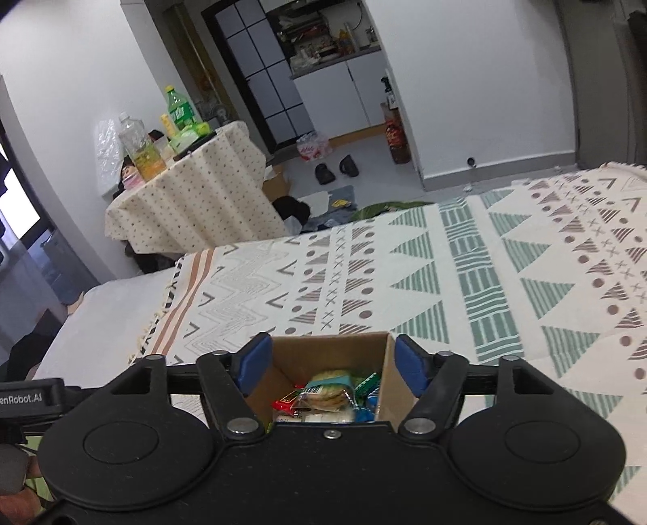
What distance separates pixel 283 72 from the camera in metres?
2.580

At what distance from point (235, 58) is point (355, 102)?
1.461 metres

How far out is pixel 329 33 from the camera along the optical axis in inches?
88.02

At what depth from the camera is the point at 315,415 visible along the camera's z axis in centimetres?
25.4

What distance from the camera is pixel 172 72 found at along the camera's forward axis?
132.6cm

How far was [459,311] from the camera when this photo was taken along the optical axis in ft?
1.158

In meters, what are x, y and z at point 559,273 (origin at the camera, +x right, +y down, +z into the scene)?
(0.301, 0.010, 0.316)

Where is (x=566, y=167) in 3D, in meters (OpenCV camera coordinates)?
(1.238, -0.517, 1.172)

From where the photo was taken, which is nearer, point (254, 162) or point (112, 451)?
point (112, 451)

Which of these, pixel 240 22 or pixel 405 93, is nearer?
pixel 405 93

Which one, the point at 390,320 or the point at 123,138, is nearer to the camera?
the point at 390,320

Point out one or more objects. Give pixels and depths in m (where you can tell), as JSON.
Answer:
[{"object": "patterned cloth", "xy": [485, 275], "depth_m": 0.374}, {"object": "dotted cloth", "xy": [194, 194], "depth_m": 0.765}, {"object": "red packet", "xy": [289, 400]}]

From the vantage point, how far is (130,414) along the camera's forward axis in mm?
50

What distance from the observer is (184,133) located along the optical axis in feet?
2.481

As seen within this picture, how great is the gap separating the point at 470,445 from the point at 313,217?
163.4 centimetres

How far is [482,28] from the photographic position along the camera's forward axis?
87.7cm

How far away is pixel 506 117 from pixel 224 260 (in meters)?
1.369

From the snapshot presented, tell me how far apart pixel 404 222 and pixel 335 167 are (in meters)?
1.730
